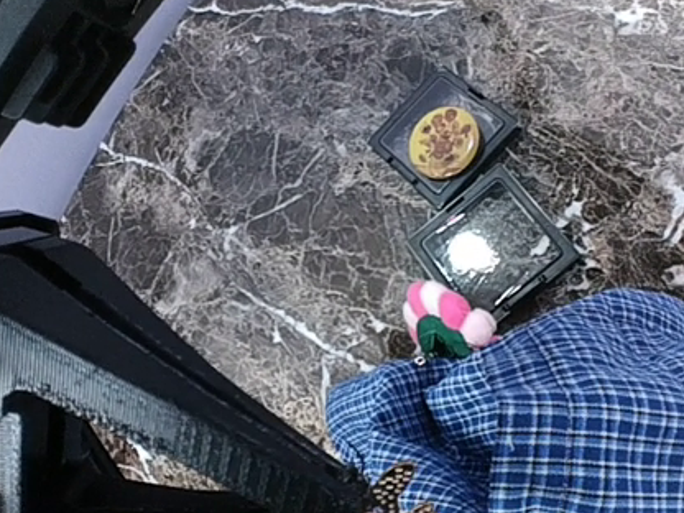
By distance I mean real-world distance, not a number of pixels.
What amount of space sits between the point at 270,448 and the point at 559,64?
0.975ft

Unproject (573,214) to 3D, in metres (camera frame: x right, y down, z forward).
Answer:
(0.122, -0.023, 0.281)

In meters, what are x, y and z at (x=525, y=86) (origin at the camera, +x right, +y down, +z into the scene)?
(0.108, -0.102, 0.314)

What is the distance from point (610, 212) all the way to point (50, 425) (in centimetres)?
27.0

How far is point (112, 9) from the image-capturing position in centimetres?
8.6

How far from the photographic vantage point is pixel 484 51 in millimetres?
333

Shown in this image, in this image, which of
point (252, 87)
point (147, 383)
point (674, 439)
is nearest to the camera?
point (147, 383)

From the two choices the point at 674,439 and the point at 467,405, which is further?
the point at 467,405

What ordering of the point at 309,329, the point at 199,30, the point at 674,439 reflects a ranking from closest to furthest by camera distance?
the point at 674,439 < the point at 309,329 < the point at 199,30

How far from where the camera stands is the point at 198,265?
40.8 centimetres

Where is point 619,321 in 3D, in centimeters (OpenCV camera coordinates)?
(10.1, 2.3, 18.8)

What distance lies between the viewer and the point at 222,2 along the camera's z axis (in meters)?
0.486

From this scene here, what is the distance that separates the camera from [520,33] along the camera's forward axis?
32.4 cm

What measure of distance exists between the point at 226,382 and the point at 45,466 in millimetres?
40

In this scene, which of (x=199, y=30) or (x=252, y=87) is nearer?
(x=252, y=87)

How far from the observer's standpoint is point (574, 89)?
297 mm

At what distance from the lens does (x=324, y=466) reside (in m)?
0.096

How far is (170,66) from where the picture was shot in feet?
1.636

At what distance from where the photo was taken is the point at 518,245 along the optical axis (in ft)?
0.946

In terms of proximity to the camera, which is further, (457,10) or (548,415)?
(457,10)

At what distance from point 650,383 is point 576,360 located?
0.87 inches

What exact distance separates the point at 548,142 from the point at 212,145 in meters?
0.258

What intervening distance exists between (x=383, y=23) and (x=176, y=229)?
0.221m
